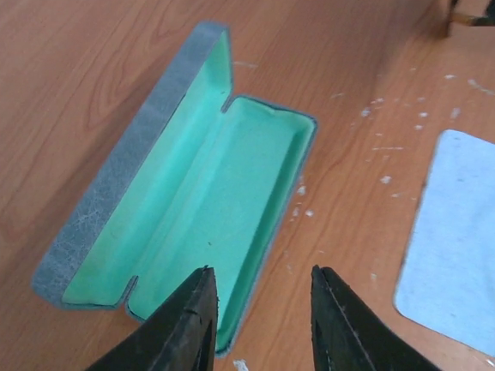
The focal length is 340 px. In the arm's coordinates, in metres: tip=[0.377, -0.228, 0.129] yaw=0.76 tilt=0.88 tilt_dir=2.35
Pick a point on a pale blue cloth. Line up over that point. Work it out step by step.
Pale blue cloth: pixel (466, 285)
Going straight down, the gripper lands at: (268, 308)
Offset right in the picture ≈ 0.121 m
Offset up in the picture ≈ 0.013 m
Picture right, in the arm's axes = (cos(yaw), sin(yaw)) = (cos(0.76), sin(0.76)) = (0.725, 0.689)
Picture up, in the arm's axes = (-sin(yaw), cos(yaw)) = (-0.689, 0.725)
Move = offset right · picture right + offset up · picture up = 0.121 · (0.725, 0.689) + 0.013 · (-0.689, 0.725) = (0.079, 0.093) m
Goal = tip + move = (0.377, -0.228) + (0.079, 0.093) = (0.456, -0.135) m
Distance to move = √(0.079² + 0.093²) = 0.122 m
Lined up before moving (within 0.02 m)? 0.122 ≥ 0.02, so no
